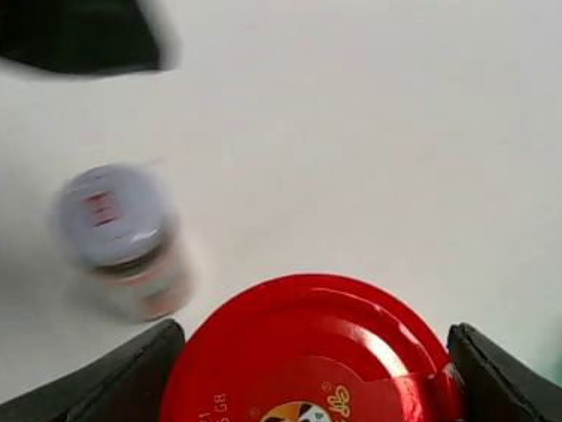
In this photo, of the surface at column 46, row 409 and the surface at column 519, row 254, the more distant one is the surface at column 519, row 254.
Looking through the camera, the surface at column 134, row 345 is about 127 millimeters away.
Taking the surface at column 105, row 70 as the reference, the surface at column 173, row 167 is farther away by 236 millimeters.
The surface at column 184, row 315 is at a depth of 404 millimeters.
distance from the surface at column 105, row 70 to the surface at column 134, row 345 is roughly 141 millimeters
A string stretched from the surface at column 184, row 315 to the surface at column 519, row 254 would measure 247 millimeters.
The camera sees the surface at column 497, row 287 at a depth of 404 millimeters.
